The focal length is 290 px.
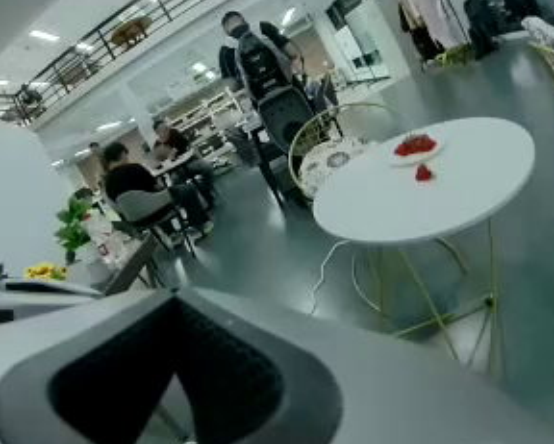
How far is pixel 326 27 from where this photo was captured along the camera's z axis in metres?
5.743

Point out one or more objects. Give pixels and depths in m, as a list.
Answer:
- loose strawberry [426,170]: 0.599 m

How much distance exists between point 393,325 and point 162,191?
191.1 centimetres

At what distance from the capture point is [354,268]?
151.6 centimetres

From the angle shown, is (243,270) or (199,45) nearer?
(243,270)

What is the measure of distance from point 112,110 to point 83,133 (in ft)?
2.759

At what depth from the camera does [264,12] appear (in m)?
4.584

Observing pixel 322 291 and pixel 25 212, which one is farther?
pixel 25 212

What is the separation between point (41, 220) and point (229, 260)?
236.3cm

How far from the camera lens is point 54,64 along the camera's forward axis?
410.5cm

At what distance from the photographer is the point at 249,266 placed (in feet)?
6.738

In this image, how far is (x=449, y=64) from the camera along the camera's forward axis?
3.935 m

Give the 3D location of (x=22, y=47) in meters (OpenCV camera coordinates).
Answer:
(-5.064, -3.458, 3.680)

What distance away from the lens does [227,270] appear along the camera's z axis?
2.128 meters

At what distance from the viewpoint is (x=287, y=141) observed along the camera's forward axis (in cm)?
192.0

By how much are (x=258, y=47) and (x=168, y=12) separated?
3631 mm

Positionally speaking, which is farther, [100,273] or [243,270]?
[243,270]

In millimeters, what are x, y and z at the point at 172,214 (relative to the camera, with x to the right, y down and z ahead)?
(-900, -47, 2449)
